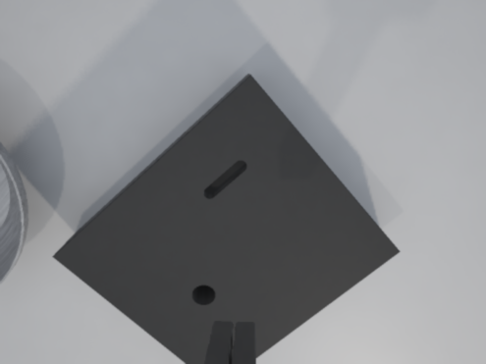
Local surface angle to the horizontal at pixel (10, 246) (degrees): 46
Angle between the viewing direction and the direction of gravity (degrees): 18
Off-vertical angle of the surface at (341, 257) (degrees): 90
